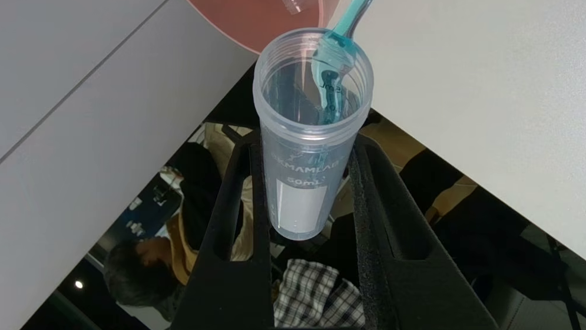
**Question:** Find the distance between point [52, 78] and point [566, 294]. Report lengths in m.
**Answer:** 1.907

**Question:** Estimate how far from the lens point [566, 294] is. Report lengths in m.
**Answer:** 1.575

**Question:** Camera-to-point [52, 78] range in m?
**Answer:** 0.337

**Question:** Would point [568, 38] be farther from the viewpoint than point [548, 283]?
**Answer:** No

**Question:** What's the depth of point [74, 204] in this frame in m?
**Answer:** 0.507

**Question:** What is the distance between point [74, 204] and point [548, 283], measured point to point in m?
**Answer:** 1.770

**Question:** which is nearer, point [84, 83] or point [247, 65]
**Answer:** point [84, 83]

